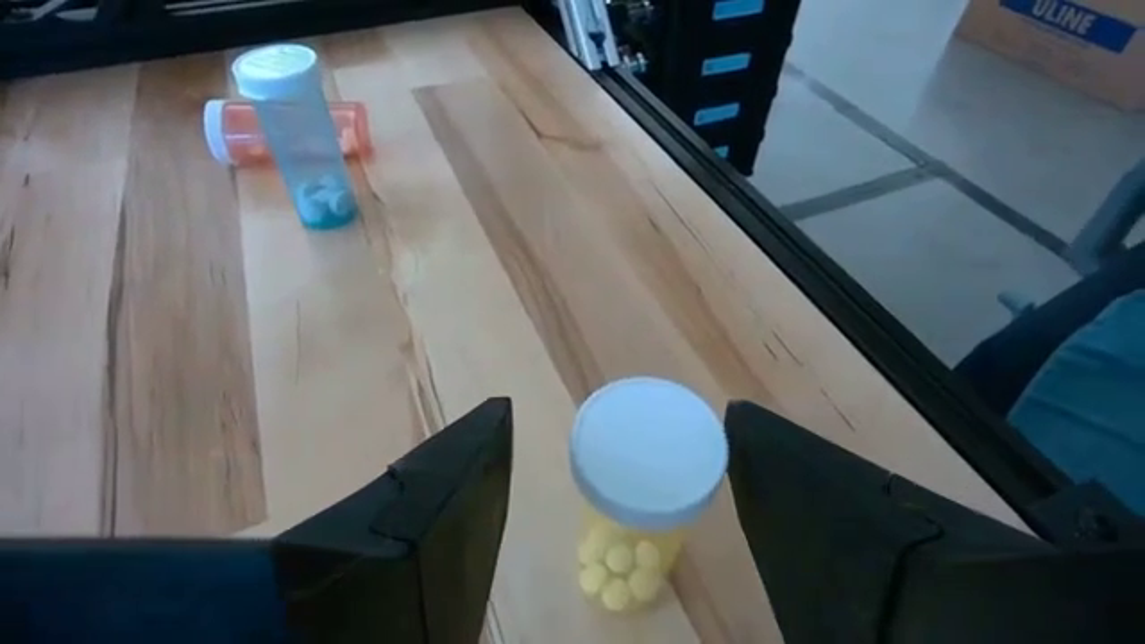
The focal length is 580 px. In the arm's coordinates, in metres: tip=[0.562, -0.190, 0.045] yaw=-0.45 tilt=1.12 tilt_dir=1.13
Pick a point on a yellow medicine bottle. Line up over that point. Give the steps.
Yellow medicine bottle: at (648, 469)
Going straight down, the gripper lands at: (630, 427)
Error right in the image ≈ 0.002 m
Error up in the image ≈ -0.014 m
Image right, in the arm's axes = (cos(yaw), sin(yaw)) = (cos(-0.45), sin(-0.45)) = (0.900, -0.435)
Image up, in the arm's axes = (-sin(yaw), cos(yaw)) = (0.435, 0.900)
Move = error right × image right + error up × image up = 0.002 × (0.900, -0.435) + (-0.014) × (0.435, 0.900) = (-0.004, -0.013) m
Goal = tip + move = (0.562, -0.190) + (-0.004, -0.013) = (0.558, -0.203) m
Length of the move = √((-0.004)² + (-0.013)²) = 0.014 m
Lined up to begin with (within 0.02 m)? 0.014 < 0.02, so yes
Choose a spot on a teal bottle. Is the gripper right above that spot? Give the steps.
Teal bottle: at (287, 126)
Going straight down, the gripper lands at: (630, 427)
Error right in the image ≈ -0.108 m
Error up in the image ≈ 0.121 m
Image right, in the arm's axes = (cos(yaw), sin(yaw)) = (cos(-0.45), sin(-0.45)) = (0.900, -0.435)
Image up, in the arm's axes = (-sin(yaw), cos(yaw)) = (0.435, 0.900)
Move = error right × image right + error up × image up = -0.108 × (0.900, -0.435) + 0.121 × (0.435, 0.900) = (-0.045, 0.156) m
Goal = tip + move = (0.562, -0.190) + (-0.045, 0.156) = (0.517, -0.034) m
Length of the move = √((-0.045)² + 0.156²) = 0.162 m
Lined up (within 0.02 m)? 0.162 ≥ 0.02, so no
